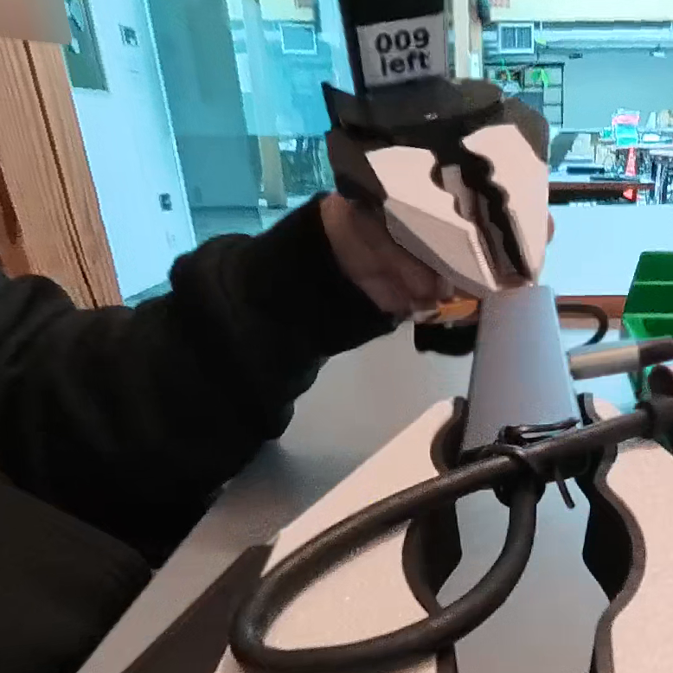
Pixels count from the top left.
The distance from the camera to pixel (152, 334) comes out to forty-one centimetres.
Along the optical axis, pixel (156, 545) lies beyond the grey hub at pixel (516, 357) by twenty-nine centimetres.
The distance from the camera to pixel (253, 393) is thirty-nine centimetres.
